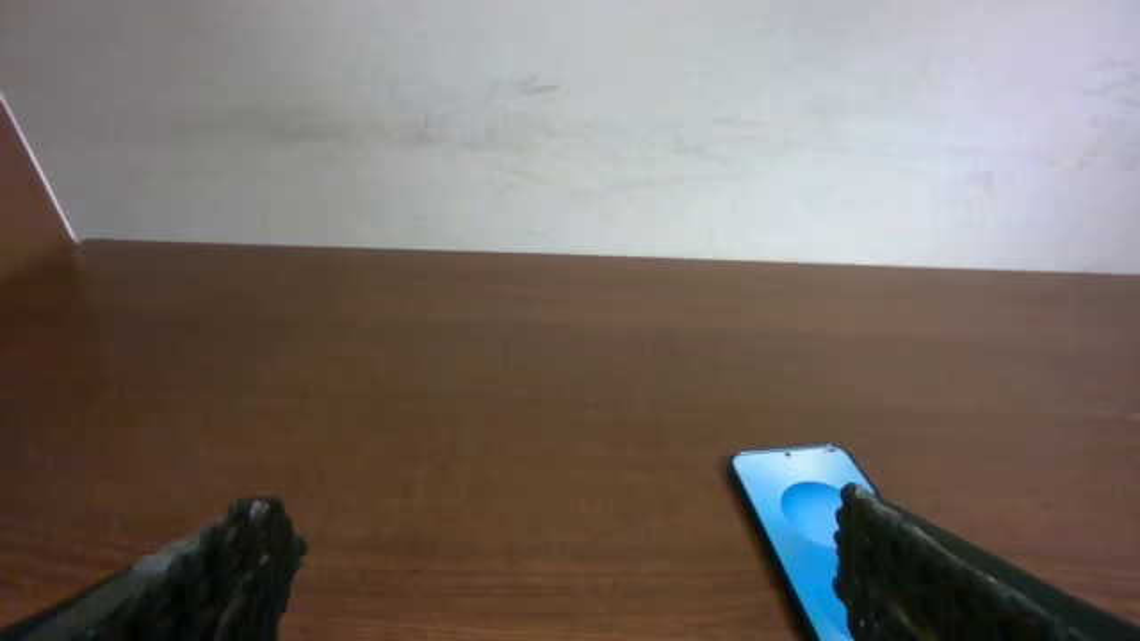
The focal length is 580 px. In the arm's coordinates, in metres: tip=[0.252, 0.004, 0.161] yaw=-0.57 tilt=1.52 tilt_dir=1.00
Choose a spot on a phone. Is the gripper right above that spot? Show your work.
Phone: pixel (789, 479)
Going straight down, the gripper lands: below the image
Offset right in the image: about 0.131 m
Offset up in the image: about 0.181 m
Image right, in the arm's axes = (cos(yaw), sin(yaw)) = (cos(-0.57), sin(-0.57)) = (0.842, -0.540)
Image up, in the arm's axes = (-sin(yaw), cos(yaw)) = (0.540, 0.842)
Move = offset right * image right + offset up * image up = 0.131 * (0.842, -0.540) + 0.181 * (0.540, 0.842) = (0.208, 0.082) m
Target = tip + move = (0.252, 0.004) + (0.208, 0.082) = (0.460, 0.086) m
Distance to move = sqrt(0.208^2 + 0.082^2) = 0.224 m
Lined up (within 0.02 m)? 0.224 >= 0.02, so no
